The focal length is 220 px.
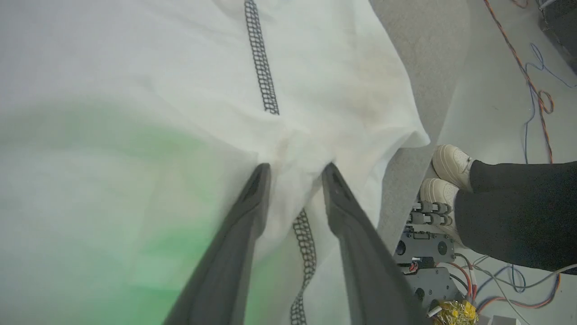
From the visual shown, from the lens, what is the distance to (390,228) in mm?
163

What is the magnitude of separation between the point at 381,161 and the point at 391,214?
4.7 cm

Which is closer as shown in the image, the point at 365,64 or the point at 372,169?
the point at 372,169

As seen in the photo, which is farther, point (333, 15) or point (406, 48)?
point (406, 48)

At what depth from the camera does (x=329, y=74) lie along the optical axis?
16.2cm

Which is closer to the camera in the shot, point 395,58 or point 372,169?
point 372,169

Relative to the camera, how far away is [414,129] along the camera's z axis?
163 millimetres

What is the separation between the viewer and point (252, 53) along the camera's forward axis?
0.14 m

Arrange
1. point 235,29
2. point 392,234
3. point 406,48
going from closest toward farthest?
point 235,29 < point 392,234 < point 406,48

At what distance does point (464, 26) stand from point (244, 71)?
26.7 cm

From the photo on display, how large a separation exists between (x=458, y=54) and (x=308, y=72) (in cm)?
18.7

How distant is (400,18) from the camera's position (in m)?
0.19

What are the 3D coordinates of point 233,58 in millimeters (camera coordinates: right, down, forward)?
(-33, -61, 139)

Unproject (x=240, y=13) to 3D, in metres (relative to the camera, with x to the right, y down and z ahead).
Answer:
(-0.030, -0.091, 0.141)

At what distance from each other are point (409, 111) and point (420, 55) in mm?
67

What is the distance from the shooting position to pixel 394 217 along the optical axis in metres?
0.17

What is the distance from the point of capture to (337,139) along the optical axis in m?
0.15

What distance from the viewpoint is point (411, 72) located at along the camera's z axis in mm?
186

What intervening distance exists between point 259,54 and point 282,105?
37mm

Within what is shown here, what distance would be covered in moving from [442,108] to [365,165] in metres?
0.12

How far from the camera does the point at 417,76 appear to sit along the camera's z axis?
18.9 cm

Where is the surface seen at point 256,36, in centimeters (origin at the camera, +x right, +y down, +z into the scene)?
(-2.0, -7.8, 14.5)

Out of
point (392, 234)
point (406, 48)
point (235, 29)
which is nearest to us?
point (235, 29)
